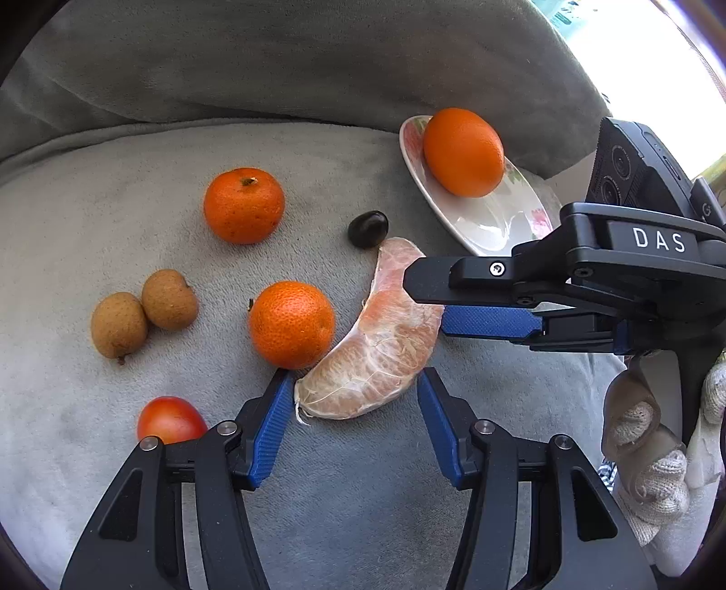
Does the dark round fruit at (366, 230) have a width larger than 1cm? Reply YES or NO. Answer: YES
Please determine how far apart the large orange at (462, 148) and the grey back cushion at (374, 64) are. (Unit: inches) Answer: 3.6in
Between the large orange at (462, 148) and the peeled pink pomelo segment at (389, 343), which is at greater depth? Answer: the large orange
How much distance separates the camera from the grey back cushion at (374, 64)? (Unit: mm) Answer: 147mm
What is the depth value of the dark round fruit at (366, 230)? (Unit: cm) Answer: 15.2cm
